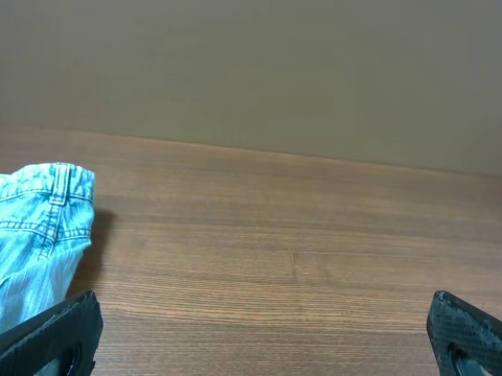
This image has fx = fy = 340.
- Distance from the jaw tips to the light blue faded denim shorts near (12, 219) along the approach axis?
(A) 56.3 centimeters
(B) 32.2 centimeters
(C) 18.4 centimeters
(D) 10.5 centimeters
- (C) 18.4 centimeters
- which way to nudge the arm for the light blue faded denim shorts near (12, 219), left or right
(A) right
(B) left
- (B) left
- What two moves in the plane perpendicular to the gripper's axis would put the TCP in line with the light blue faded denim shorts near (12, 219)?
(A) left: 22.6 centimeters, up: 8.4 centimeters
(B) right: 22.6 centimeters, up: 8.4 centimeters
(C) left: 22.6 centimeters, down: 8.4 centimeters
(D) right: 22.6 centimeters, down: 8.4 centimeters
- (C) left: 22.6 centimeters, down: 8.4 centimeters
